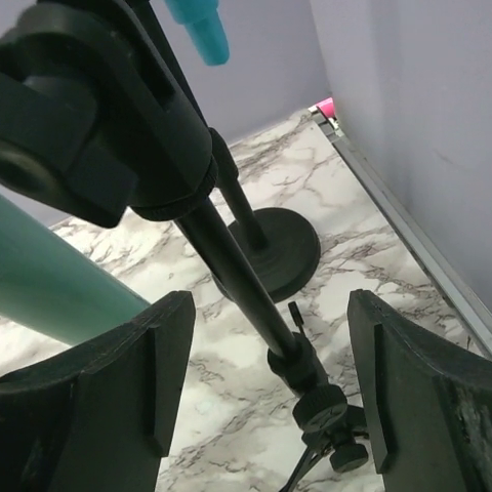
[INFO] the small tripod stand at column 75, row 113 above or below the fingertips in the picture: above
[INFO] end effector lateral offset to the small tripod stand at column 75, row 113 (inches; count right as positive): -1
